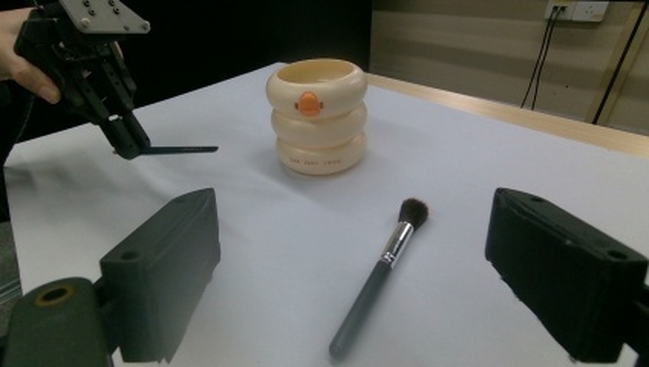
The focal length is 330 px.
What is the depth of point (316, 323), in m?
0.217
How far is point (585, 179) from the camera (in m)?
0.314
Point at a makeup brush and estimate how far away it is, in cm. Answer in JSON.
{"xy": [414, 214], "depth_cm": 27.6}
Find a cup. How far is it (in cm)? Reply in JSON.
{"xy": [316, 87], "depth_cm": 29.8}
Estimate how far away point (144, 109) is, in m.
0.559
